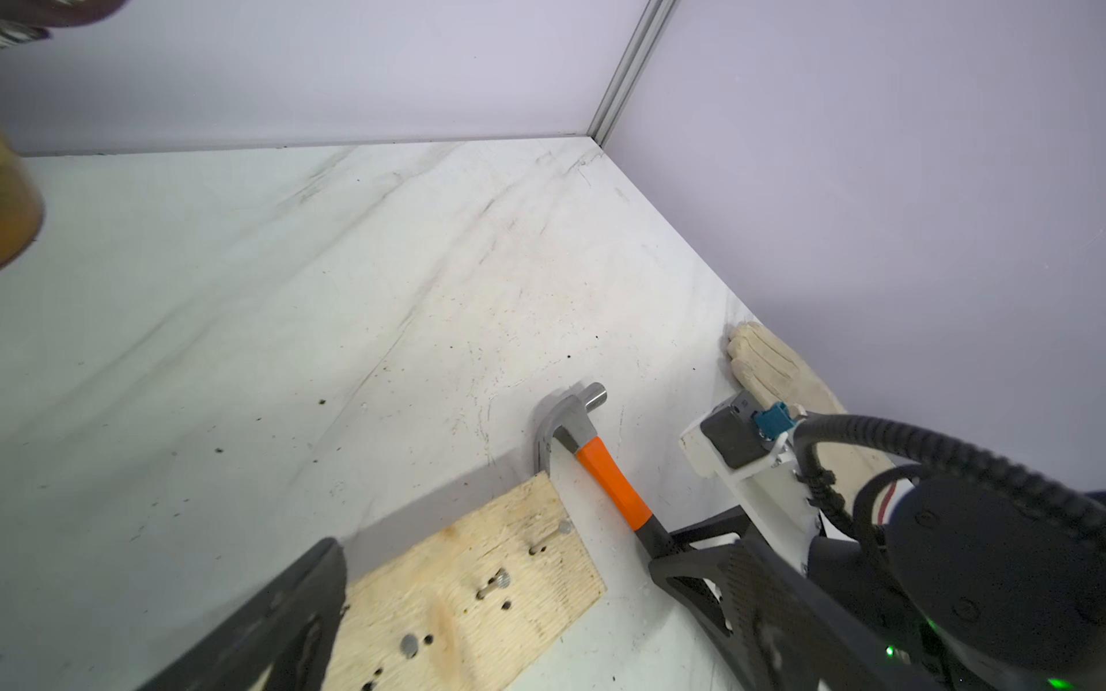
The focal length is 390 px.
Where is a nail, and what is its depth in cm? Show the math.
Location: (566, 524)
Opposite edges: (532, 555), (571, 522)
Size in the image = √((571 - 532)² + (555 - 522)²) = 51 px
True size ≈ 3.3 cm
Depth = focal length · true size / size in the image = 390 · 3.3 / 51 = 25.2 cm
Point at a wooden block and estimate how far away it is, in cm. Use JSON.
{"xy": [416, 598], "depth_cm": 20.4}
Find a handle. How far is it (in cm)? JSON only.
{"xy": [593, 454], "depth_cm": 32.3}
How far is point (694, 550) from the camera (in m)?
0.266
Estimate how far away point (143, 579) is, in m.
0.196
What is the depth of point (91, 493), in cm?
20.5
